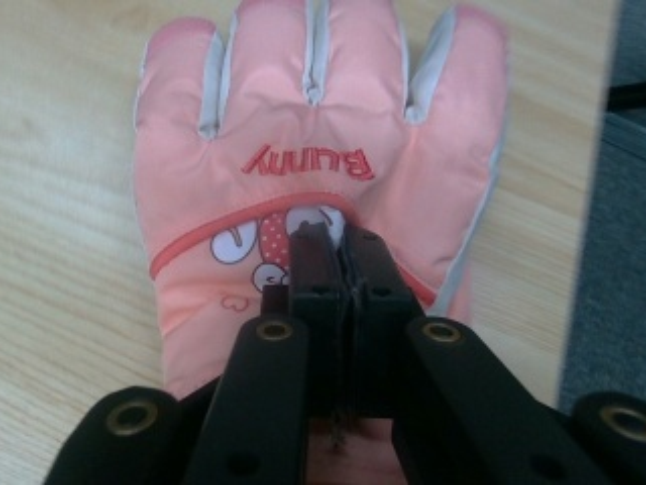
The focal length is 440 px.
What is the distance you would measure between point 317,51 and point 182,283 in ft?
0.27

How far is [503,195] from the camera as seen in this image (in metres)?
0.17

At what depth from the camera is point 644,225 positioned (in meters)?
1.01

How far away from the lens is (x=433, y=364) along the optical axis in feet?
0.21

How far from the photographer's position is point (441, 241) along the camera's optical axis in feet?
0.40

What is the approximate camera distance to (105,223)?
13.2cm

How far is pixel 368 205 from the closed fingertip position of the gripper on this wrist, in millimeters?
23

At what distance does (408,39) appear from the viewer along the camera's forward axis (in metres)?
0.19

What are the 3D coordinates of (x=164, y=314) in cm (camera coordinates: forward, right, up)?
(10.6, -3.9, -1.8)

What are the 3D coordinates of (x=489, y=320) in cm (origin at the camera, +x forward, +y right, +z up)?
(15.0, 5.5, -2.6)

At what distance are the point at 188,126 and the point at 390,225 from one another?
6.3 centimetres

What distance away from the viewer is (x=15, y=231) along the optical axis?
125 millimetres

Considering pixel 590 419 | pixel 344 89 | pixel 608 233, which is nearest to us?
pixel 590 419

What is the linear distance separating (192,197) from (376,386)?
0.07 m

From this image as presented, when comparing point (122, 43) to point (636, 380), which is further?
point (636, 380)

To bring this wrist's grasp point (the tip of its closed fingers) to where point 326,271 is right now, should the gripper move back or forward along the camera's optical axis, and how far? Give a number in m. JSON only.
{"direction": "back", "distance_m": 0.028}

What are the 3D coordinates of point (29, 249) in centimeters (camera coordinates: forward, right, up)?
(12.4, -8.8, -0.2)

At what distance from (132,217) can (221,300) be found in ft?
0.18

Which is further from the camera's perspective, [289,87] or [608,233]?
[608,233]

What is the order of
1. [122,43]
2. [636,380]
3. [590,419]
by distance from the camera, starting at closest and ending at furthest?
[590,419]
[122,43]
[636,380]

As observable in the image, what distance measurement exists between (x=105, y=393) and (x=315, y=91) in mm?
104

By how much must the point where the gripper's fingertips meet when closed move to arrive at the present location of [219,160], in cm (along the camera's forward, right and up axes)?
(0.3, -2.8, 2.8)

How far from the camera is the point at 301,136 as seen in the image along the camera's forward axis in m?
0.12

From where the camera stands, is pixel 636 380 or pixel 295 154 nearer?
pixel 295 154

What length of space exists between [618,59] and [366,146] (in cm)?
135.8

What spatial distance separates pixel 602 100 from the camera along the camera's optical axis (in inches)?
7.89

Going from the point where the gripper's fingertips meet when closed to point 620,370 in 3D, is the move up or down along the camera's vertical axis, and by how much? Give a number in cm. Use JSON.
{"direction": "down", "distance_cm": 23.7}
